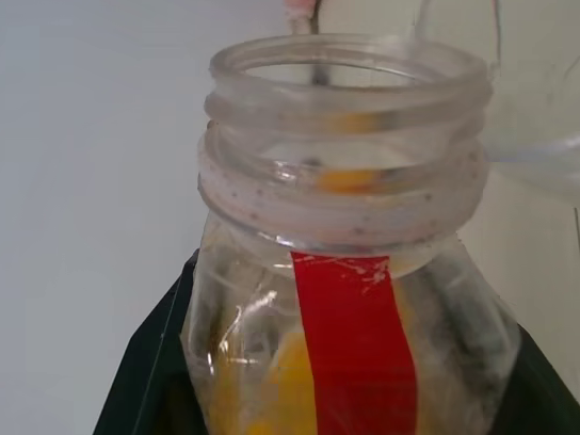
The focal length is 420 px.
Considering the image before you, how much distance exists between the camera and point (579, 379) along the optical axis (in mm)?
202

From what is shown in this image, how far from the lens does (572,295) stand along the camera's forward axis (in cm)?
20.9

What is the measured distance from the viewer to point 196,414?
0.207 feet

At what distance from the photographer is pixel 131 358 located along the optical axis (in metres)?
0.064

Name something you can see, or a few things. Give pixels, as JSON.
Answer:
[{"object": "drink", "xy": [256, 404]}]

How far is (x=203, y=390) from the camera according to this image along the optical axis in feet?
0.207

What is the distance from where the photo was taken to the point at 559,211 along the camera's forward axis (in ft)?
0.723
